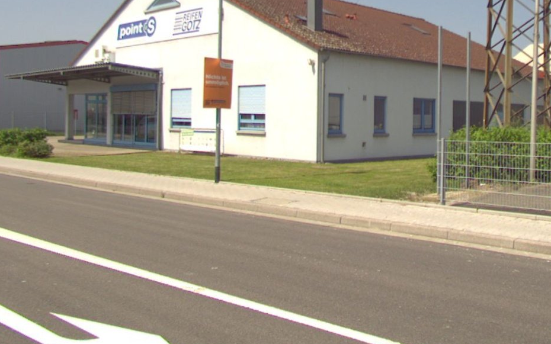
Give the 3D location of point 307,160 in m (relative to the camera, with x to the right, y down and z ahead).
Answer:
(1.16, -0.41, 21.00)

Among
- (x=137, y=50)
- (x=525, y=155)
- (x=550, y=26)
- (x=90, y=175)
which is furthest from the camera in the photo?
(x=137, y=50)

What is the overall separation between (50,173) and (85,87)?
16.4m

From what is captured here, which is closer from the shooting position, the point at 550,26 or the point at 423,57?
the point at 550,26

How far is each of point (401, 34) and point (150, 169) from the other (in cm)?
1757

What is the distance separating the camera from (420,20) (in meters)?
41.3

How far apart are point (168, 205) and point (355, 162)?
36.0ft

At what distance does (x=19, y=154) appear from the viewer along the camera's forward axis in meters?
25.8

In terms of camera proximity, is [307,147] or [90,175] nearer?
[90,175]

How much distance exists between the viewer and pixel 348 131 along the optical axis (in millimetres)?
21655

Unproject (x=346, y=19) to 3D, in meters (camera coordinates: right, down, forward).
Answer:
(3.64, -7.54, 29.35)

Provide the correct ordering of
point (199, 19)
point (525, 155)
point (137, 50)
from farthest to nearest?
point (137, 50) → point (199, 19) → point (525, 155)

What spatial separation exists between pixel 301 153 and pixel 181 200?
29.4ft

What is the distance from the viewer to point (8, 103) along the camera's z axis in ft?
178

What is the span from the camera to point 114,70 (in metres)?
26.7

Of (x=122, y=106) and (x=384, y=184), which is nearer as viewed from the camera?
(x=384, y=184)

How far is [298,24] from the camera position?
2318 cm

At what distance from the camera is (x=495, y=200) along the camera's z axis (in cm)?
1048

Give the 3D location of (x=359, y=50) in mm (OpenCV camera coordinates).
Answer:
(3218, -4506, 22054)

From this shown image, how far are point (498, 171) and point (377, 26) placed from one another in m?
19.8

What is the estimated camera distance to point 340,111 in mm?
21475

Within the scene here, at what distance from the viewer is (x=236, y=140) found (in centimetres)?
2400

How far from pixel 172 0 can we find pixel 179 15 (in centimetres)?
97
